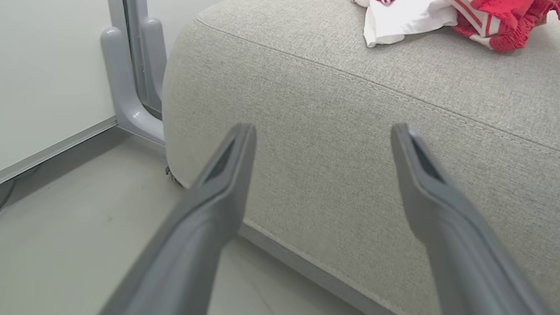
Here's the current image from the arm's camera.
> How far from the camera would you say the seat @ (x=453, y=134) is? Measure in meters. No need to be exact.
0.26
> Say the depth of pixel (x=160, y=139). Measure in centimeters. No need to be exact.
68
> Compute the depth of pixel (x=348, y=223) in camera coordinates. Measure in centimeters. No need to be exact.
35
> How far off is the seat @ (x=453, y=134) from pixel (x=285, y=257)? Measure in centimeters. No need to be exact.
29
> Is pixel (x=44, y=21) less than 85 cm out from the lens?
Yes
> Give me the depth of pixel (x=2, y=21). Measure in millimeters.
490
